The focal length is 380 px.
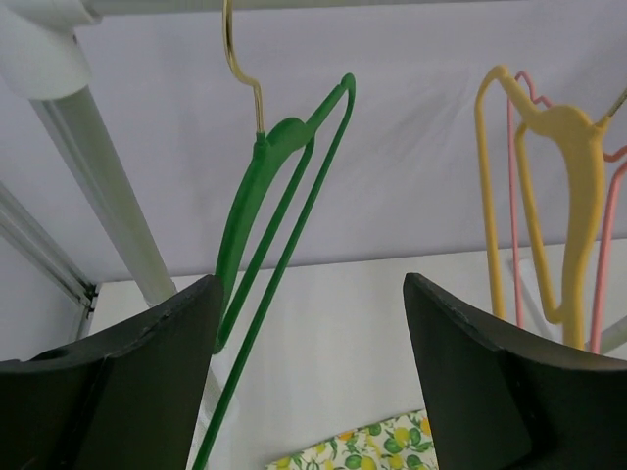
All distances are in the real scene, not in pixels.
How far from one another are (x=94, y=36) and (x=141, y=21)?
49 millimetres

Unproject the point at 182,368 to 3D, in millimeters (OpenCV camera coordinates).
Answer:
(-37, 37, 107)

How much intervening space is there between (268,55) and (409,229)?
0.380 m

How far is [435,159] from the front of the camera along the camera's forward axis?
20.77 inches

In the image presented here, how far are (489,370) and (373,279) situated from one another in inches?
24.12

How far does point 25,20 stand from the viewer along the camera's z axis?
11.8 cm

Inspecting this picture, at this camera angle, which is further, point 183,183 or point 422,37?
point 183,183

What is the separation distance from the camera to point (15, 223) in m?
0.504

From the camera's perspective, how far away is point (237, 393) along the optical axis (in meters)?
0.564

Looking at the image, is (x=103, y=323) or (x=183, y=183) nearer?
(x=183, y=183)

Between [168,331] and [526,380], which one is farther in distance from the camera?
[168,331]

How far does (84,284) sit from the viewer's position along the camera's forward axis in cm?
66.9

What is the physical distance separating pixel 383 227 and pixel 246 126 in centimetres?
29.4

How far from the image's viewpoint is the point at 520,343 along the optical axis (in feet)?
0.265

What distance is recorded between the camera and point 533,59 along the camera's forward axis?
421mm

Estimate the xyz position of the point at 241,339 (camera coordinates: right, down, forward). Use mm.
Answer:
(-118, 165, 616)

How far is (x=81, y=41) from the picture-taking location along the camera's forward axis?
35.5 centimetres

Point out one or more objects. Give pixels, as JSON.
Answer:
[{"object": "green hanger", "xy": [257, 196]}]
